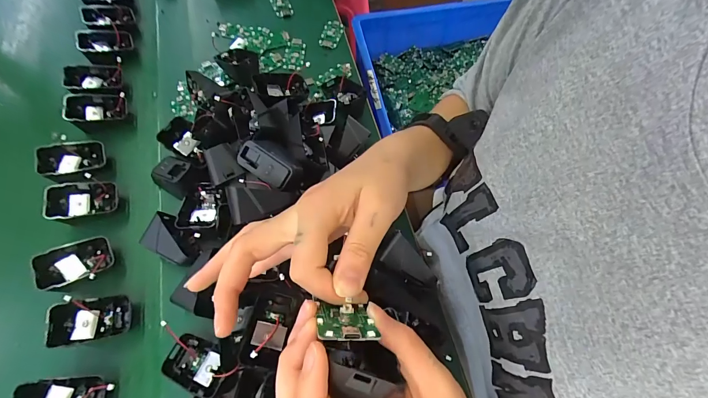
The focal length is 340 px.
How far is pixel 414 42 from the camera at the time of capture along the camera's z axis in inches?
33.69

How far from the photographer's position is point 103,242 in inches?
15.55

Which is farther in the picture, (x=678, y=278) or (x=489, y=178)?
(x=489, y=178)

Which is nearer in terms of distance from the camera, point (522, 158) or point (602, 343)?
point (602, 343)

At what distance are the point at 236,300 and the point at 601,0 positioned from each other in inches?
10.70

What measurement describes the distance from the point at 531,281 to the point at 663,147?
0.360 ft

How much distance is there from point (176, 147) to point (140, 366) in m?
0.255

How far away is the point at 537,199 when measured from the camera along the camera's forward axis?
213mm

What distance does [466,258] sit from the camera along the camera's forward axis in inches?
11.36

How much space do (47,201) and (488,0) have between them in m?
0.927

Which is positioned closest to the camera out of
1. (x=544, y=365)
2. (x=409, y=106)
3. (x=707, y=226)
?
(x=707, y=226)

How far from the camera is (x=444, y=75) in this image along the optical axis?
806 millimetres

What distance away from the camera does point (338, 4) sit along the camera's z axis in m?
1.079

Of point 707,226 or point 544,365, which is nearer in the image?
point 707,226

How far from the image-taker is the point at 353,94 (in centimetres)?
49.0

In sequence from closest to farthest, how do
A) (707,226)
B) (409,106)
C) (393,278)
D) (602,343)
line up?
1. (707,226)
2. (602,343)
3. (393,278)
4. (409,106)

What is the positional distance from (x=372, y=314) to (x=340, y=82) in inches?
15.81

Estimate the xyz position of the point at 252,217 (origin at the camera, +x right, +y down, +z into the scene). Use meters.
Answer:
(-0.105, 0.019, 0.352)

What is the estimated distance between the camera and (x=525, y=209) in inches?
8.72

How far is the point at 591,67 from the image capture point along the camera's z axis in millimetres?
191

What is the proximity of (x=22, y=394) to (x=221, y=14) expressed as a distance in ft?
1.850

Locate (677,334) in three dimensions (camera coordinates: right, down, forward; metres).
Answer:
(0.145, 0.061, 0.154)

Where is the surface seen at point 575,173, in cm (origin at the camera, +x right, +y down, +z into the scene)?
(12.4, -1.4, 19.2)
